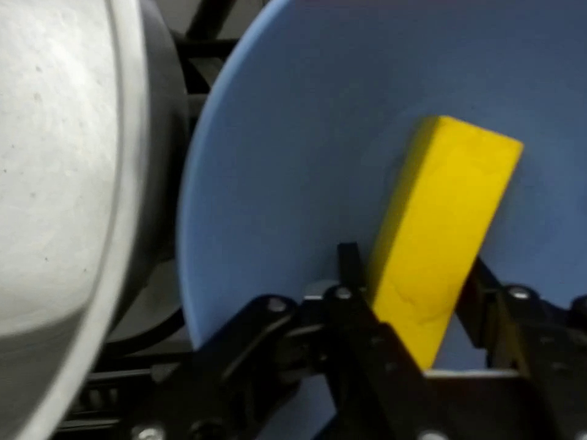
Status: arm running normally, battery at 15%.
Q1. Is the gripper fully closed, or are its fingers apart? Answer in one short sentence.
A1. The gripper's fingers are apart, with an object between them.

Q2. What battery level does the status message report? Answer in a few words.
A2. 15%

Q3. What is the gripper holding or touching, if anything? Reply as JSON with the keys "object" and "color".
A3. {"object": "block", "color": "yellow"}

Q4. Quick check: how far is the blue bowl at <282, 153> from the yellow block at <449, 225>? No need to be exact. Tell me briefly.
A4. About 6 centimeters, straight-line.

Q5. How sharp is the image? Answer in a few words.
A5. Somewhat soft and slightly blurry.

